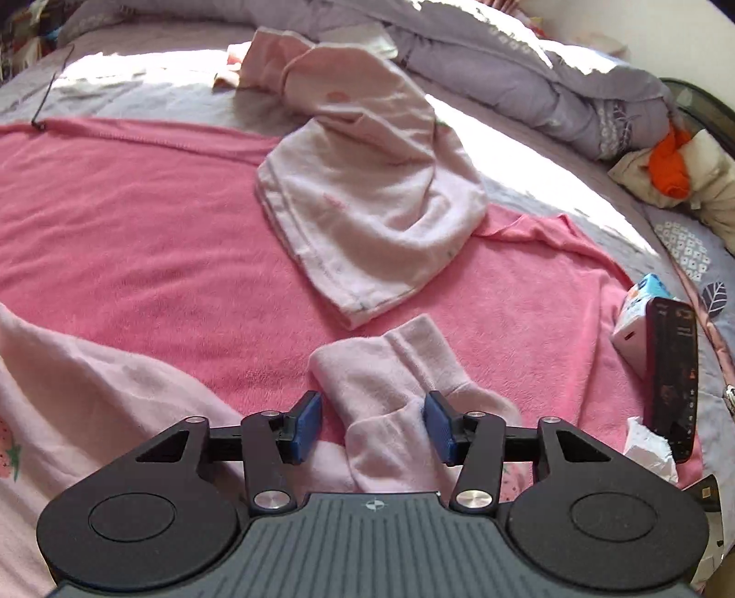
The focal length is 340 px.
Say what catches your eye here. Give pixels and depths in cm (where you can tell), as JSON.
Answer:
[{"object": "blanket", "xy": [137, 207], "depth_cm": 19.0}, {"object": "grey duvet", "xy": [505, 60], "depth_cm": 57.2}, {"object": "orange cloth", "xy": [670, 161]}, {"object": "small box", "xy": [638, 313], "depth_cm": 27.2}, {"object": "dark phone", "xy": [673, 368]}]

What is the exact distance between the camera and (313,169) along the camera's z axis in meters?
0.264

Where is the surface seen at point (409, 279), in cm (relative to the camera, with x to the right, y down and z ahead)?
(2.2, -2.7, 22.7)

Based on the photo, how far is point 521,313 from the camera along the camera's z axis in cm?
26.6

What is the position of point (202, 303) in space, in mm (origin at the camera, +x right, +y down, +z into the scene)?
(-94, -9, 171)

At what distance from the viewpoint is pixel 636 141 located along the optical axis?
0.650 m

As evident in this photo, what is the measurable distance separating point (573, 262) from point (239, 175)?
36.1 centimetres

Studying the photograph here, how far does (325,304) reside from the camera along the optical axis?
19.9cm

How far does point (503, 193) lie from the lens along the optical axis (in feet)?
1.321

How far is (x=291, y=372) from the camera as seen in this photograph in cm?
16.8

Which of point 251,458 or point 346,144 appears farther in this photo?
point 346,144

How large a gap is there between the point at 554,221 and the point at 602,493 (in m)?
0.435

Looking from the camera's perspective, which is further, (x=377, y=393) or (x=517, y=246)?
(x=517, y=246)

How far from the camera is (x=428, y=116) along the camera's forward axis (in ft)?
1.206

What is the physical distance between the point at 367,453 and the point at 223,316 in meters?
0.104

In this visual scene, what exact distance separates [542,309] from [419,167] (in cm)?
18.1

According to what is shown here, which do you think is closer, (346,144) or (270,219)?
(270,219)

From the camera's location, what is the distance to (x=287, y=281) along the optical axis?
7.85 inches
